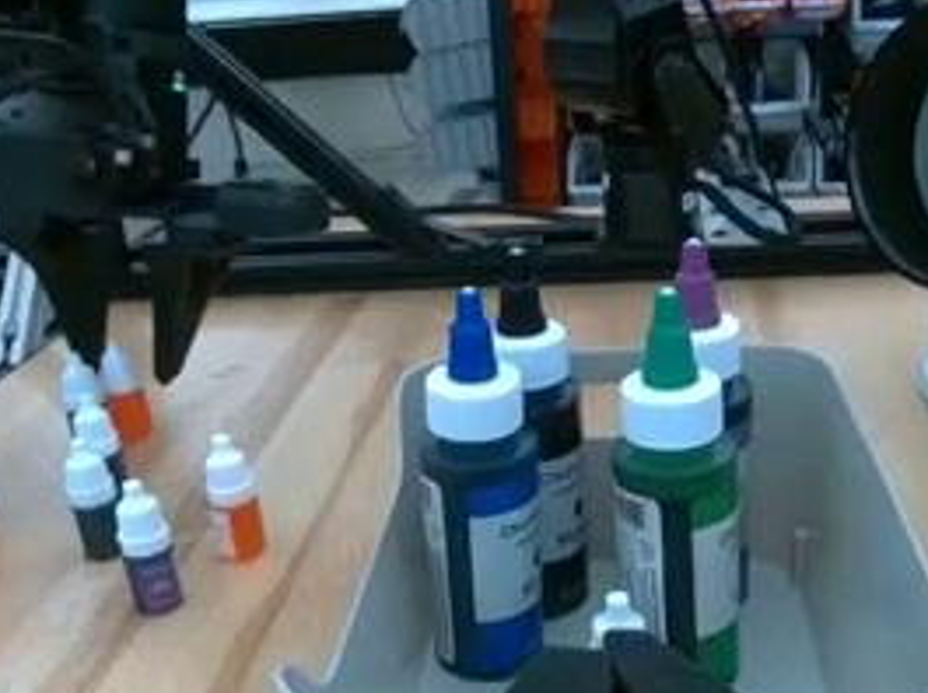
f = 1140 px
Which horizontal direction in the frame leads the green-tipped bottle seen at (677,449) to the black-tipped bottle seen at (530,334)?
Left

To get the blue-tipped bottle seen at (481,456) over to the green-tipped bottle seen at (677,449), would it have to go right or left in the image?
Right

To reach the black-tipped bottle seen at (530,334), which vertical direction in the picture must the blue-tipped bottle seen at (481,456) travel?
Up

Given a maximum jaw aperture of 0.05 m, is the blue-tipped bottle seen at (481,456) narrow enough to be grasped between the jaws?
Yes

